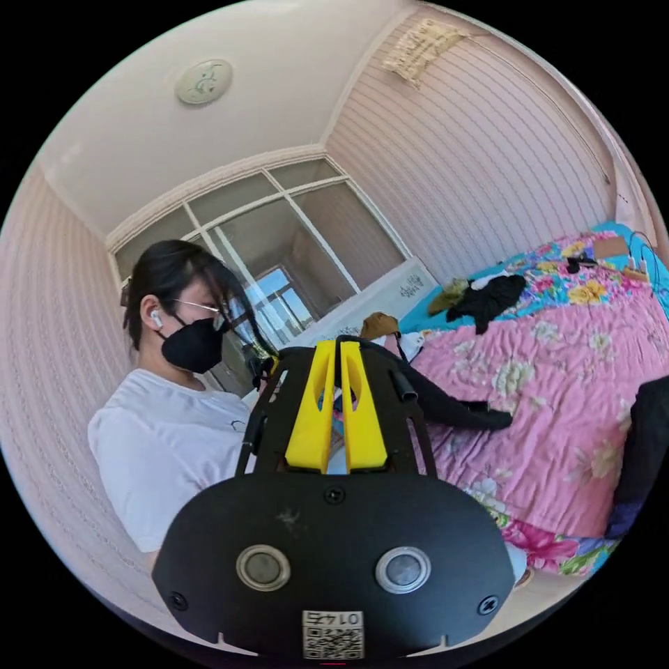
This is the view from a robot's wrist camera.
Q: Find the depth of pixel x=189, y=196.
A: 1.124 m
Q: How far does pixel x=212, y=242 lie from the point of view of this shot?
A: 1.270 m
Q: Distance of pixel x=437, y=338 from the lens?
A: 1.020 m
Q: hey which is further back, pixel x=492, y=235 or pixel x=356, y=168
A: Pixel x=356, y=168
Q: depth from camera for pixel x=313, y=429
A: 0.068 m
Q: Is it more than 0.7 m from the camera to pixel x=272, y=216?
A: Yes
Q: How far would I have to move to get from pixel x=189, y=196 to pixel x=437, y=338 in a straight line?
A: 2.233 m
